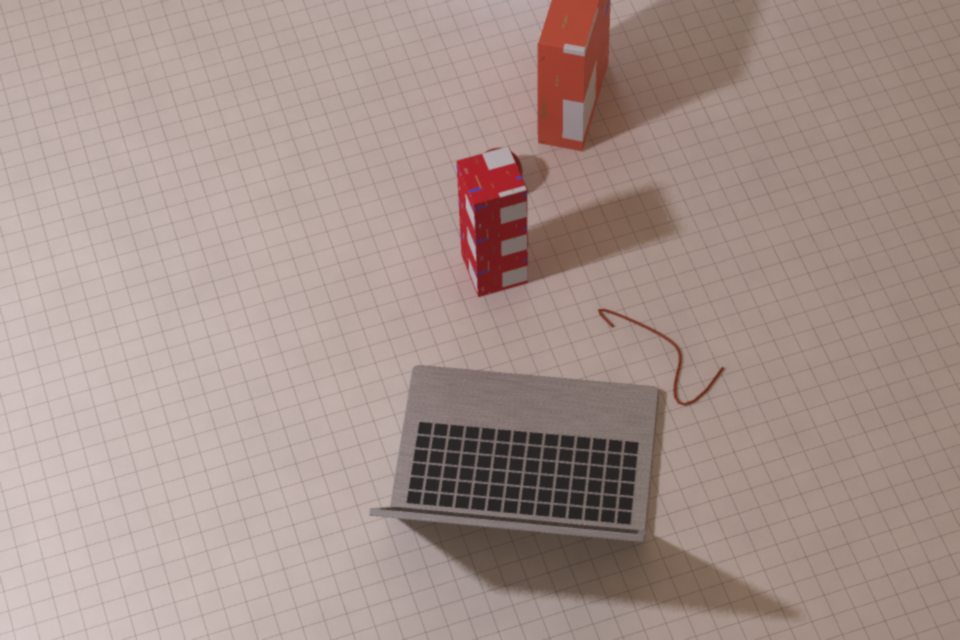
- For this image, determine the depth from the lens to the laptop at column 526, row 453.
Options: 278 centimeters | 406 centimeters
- 278 centimeters
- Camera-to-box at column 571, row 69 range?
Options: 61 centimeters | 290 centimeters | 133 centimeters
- 290 centimeters
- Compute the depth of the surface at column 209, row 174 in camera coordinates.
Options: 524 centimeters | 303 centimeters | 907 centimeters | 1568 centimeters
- 303 centimeters
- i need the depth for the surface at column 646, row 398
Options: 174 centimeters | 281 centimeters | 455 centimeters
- 281 centimeters
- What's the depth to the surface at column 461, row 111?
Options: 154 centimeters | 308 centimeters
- 308 centimeters
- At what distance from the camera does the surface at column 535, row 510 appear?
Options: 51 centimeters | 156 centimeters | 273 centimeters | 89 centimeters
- 273 centimeters
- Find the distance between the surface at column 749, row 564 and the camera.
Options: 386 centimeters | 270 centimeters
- 270 centimeters
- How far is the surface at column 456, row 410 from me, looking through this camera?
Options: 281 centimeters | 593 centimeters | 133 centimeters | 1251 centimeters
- 281 centimeters
